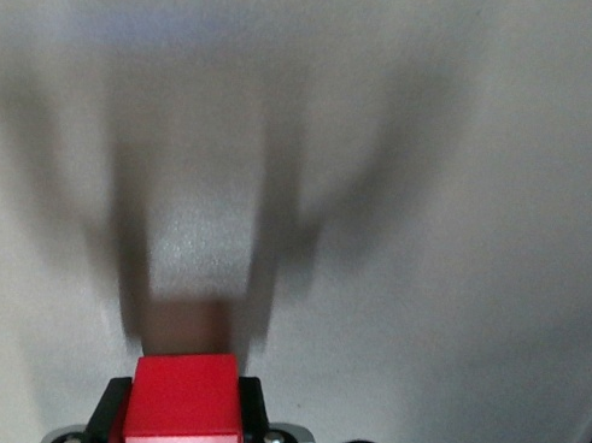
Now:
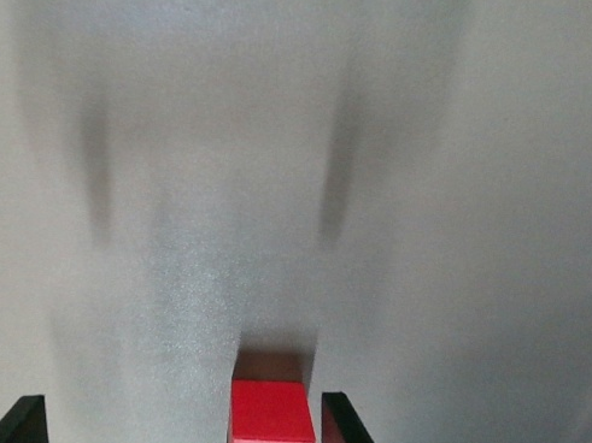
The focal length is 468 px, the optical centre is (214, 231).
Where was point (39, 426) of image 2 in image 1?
on the gripper
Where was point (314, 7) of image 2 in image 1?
out of view
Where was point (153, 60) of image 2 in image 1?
out of view
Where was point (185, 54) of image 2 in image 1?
out of view
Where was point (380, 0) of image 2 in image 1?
out of view
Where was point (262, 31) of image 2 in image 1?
out of view
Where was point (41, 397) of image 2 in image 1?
on the gripper
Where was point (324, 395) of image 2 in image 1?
on the gripper
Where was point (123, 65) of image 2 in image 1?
out of view
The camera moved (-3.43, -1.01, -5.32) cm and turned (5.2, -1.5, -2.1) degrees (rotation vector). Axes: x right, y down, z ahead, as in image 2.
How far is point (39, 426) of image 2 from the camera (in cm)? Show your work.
In image 1: it moves with the camera, so can't triangulate
Depth by eye ≈ 14.3 cm
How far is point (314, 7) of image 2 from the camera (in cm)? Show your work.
In image 1: out of view, so can't triangulate
Depth by eye ≈ 16.2 cm
